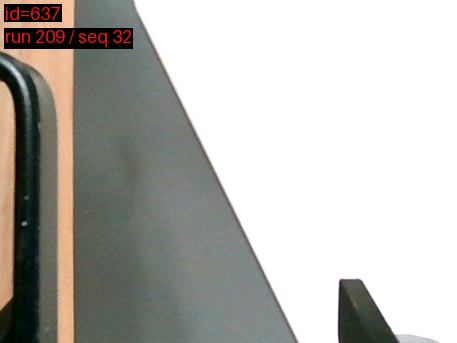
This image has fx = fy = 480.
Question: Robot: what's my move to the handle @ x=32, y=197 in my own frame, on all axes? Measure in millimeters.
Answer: 38 mm left, 39 mm up and 30 mm back

